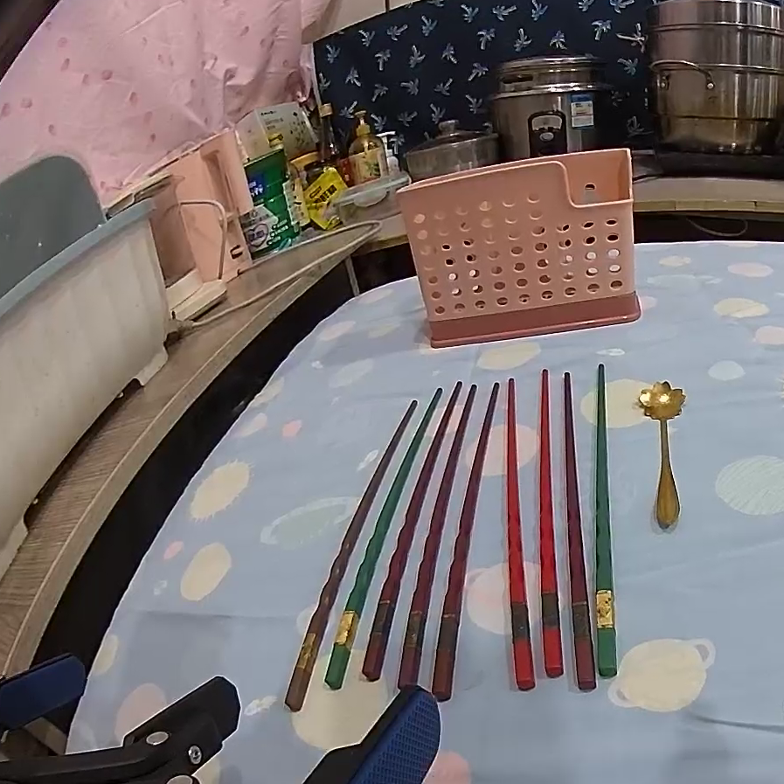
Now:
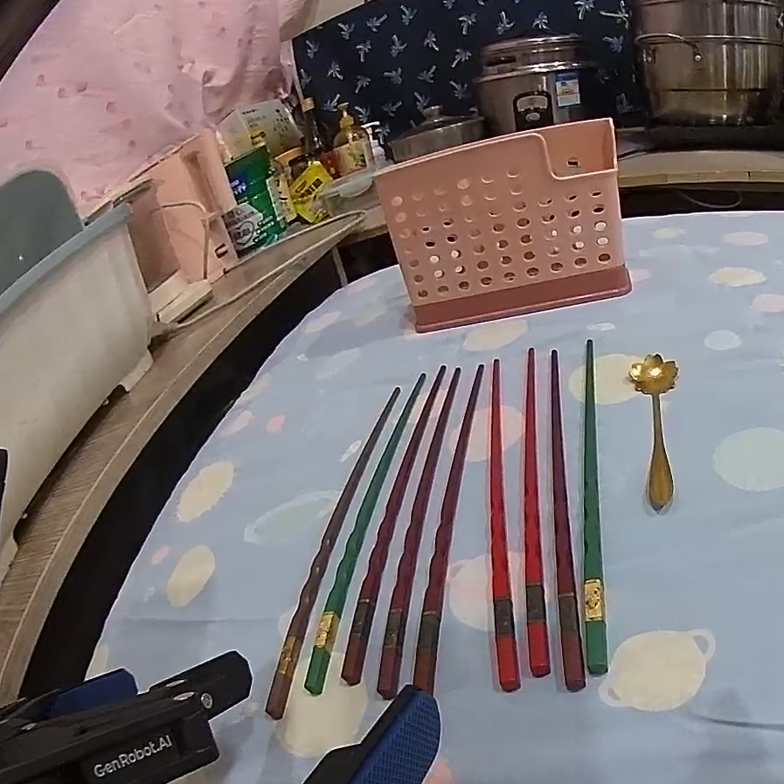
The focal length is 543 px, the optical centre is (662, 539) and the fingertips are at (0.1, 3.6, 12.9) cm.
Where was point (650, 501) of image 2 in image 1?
[657, 520]
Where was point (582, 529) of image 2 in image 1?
[594, 544]
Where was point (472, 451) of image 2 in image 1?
[489, 466]
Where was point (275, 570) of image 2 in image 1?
[292, 571]
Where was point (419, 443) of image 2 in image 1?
[437, 456]
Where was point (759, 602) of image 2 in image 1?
[755, 616]
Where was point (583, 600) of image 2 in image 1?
[595, 609]
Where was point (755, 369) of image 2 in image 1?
[756, 399]
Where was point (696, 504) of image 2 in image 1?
[699, 525]
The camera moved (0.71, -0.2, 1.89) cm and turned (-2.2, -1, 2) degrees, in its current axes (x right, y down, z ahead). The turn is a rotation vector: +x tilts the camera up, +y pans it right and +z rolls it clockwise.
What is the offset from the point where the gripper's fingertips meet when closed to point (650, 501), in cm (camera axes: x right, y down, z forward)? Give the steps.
Same point in image 1: (657, 520)
Lens distortion: small
Corrected for the turn = (657, 520) rotated by (2.2, 1, -2) degrees = (665, 499)
Parallax in x = 665 - 650 = 15 px
Pixels from centre = 665 - 662 = 3 px
Depth = (focal length × move right - pixels from centre × move ahead) / parallax = (543 × 0.71 - 3 × 1.89) / 15 = (385.53 - 5.67) / 15 = 379.86 / 15 = 25.3 cm
Right of the camera = (x - centre x) × depth / focal length = (650 - 662) × 25.3 / 543 = -0.6 cm
Down from the camera = (y - centre y) × depth / focal length = (501 - 539) × 25.3 / 543 = -1.8 cm
Offset = (right, down, depth) - fingertips = (-0.6, -1.8, 25.3) - (0.1, 3.6, 12.9) = (-0.7, -5.4, 12.4) cm
If I closed now, would that point be between the fingertips? no
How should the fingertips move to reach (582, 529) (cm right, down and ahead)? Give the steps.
Same point in image 1: (594, 544)
Lens distortion: small
Corrected for the turn = (594, 544) rotated by (2.2, 1, -2) degrees = (603, 525)
Parallax in x = 603 - 582 = 21 px
Pixels from centre = 603 - 662 = -59 px
Depth = (focal length × move right - pixels from centre × move ahead) / parallax = (543 × 0.71 - (-59) × 1.89) / 21 = (385.53 - (-111.51)) / 21 = 497.04 / 21 = 23.7 cm
Right of the camera = (x - centre x) × depth / focal length = (582 - 662) × 23.7 / 543 = -3.5 cm
Down from the camera = (y - centre y) × depth / focal length = (529 - 539) × 23.7 / 543 = -0.4 cm
Offset = (right, down, depth) - fingertips = (-3.5, -0.4, 23.7) - (0.1, 3.6, 12.9) = (-3.6, -4.0, 10.8) cm
If I closed now, would that point be between the fingertips? no
